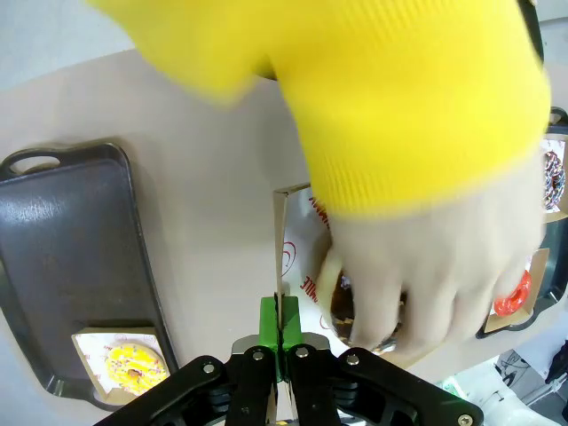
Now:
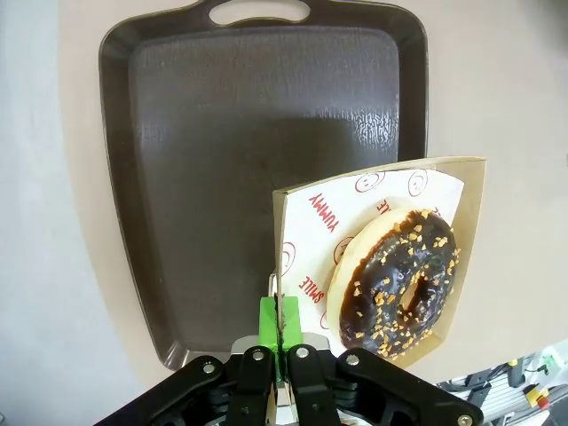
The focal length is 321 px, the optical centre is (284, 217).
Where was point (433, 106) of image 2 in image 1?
[161, 209]
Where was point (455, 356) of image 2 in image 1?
hidden
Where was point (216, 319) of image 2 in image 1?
[67, 361]
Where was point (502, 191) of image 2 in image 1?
[255, 267]
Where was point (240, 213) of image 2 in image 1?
[56, 294]
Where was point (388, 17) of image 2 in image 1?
[105, 150]
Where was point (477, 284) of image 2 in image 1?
hidden
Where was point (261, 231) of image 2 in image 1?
[70, 305]
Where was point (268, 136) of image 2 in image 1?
[56, 245]
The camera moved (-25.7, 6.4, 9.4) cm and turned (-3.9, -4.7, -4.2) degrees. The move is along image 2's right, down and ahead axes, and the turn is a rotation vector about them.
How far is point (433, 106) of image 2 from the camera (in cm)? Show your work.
Match in image 1: (161, 209)
Lens distortion: too large to triangulate
Depth ≈ 27.6 cm
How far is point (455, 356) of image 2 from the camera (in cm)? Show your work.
Match in image 1: hidden, so can't triangulate
Depth ≈ 39.9 cm
